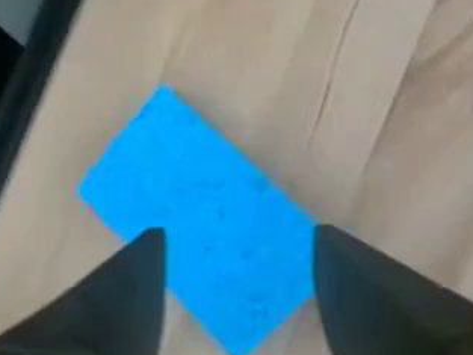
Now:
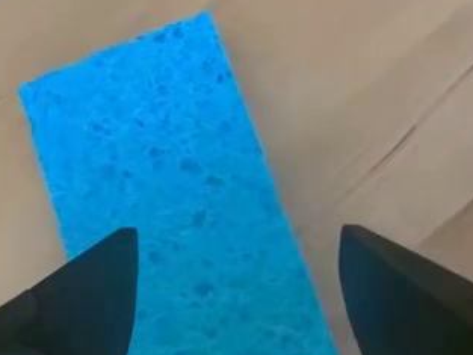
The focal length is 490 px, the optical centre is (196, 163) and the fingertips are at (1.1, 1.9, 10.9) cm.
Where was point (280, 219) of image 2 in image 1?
[274, 190]
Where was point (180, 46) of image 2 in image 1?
[156, 114]
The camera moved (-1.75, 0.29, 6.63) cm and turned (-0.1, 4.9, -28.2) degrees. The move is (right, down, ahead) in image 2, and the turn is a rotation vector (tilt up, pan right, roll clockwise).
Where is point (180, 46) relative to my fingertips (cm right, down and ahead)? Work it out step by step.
Same point in image 1: (156, 114)
Lens distortion: small
With the camera's turn undone = (156, 114) rotated by (0.1, -4.9, 28.2) degrees = (144, 89)
Disparity in y = 89 - 46 = 43 px
Pixels from centre = 89 - 163 = -74 px
Depth = (focal length × move down - pixels from centre × move ahead) / disparity = (490 × 0.29 - (-74) × 6.63) / 43 = (142.1 - (-490.62)) / 43 = 632.72 / 43 = 14.7 cm
Right of the camera = (x - centre x) × depth / focal length = (180 - 196) × 14.7 / 490 = -0.5 cm
Down from the camera = (y - centre y) × depth / focal length = (46 - 163) × 14.7 / 490 = -3.5 cm
Offset = (right, down, depth) - fingertips = (-0.5, -3.5, 14.7) - (1.1, 1.9, 10.9) = (-1.6, -5.4, 3.8) cm
Would the fingertips close on that exact spot? no
